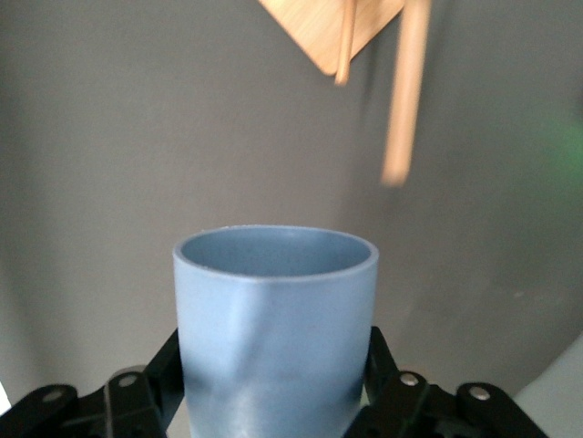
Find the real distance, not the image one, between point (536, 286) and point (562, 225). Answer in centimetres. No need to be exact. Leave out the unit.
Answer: 13
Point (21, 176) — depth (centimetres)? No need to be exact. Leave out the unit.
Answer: 52
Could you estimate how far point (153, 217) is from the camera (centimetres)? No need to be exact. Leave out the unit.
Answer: 56
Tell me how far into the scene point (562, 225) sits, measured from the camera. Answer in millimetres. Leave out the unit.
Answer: 556
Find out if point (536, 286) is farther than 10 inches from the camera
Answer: Yes.
